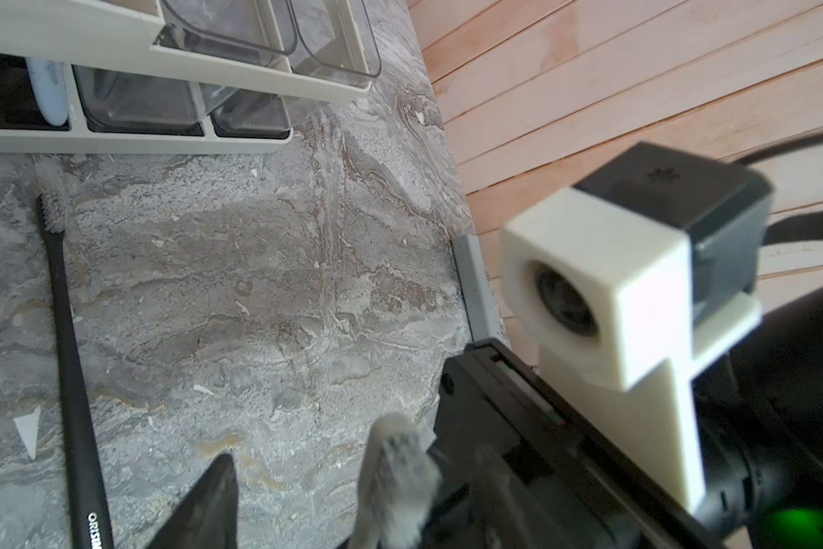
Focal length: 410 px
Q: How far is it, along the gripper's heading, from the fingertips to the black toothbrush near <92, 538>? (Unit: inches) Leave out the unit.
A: 1.8
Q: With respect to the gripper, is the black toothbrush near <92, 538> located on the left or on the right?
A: left
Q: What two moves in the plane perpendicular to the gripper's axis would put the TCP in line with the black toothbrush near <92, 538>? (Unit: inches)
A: left: 4.7, down: 4.4
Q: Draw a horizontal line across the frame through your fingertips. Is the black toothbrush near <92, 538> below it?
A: yes
